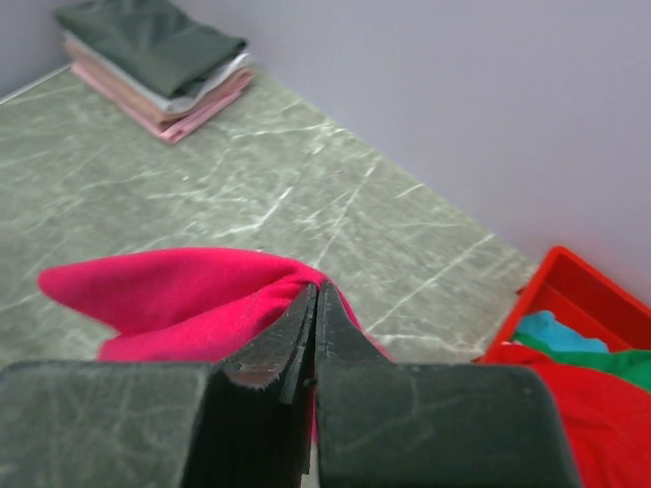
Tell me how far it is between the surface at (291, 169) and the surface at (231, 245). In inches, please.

about 7 in

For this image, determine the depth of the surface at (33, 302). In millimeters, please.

about 533 mm

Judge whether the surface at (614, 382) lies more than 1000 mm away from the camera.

no

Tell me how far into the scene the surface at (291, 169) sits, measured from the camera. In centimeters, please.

about 69 cm

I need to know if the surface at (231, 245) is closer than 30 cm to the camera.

no

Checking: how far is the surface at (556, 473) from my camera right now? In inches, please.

about 1 in

